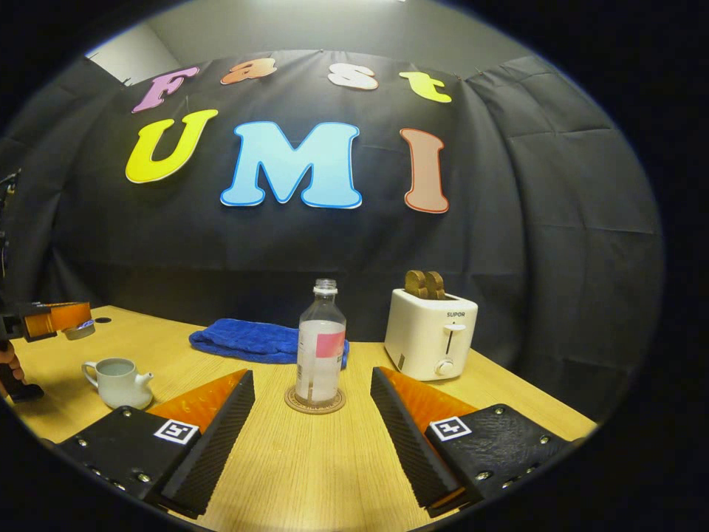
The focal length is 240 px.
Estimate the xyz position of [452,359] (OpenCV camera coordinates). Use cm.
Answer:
(17.4, 17.4, 34.7)

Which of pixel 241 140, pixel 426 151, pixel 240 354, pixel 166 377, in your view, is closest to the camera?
pixel 166 377

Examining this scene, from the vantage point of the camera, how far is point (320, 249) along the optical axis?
552 millimetres

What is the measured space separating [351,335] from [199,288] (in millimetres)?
418

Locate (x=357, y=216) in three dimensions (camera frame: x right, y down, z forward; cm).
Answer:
(1.1, -13.7, 56.9)

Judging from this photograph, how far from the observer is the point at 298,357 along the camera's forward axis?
0.27 meters

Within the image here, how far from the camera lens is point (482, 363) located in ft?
1.40

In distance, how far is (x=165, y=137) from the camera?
450 mm

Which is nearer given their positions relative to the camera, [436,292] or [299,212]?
[436,292]

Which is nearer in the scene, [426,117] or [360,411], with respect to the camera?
[360,411]

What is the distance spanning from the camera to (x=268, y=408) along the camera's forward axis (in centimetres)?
24.6

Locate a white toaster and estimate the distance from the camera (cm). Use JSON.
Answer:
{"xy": [431, 343], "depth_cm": 34.7}

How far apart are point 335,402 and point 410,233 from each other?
0.48 m

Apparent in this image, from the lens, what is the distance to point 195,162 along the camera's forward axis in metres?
0.48

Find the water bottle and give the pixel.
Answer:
[320,346]

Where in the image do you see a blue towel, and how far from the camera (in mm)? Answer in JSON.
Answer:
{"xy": [249, 340], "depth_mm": 414}

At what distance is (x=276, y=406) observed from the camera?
0.839 ft

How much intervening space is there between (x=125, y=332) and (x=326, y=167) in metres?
0.70

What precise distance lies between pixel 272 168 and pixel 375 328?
535 millimetres

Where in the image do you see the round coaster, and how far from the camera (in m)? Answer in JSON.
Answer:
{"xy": [315, 402], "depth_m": 0.263}

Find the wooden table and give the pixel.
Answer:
[294, 473]

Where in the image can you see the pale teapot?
[120,380]

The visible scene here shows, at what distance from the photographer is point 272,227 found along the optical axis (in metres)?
0.53
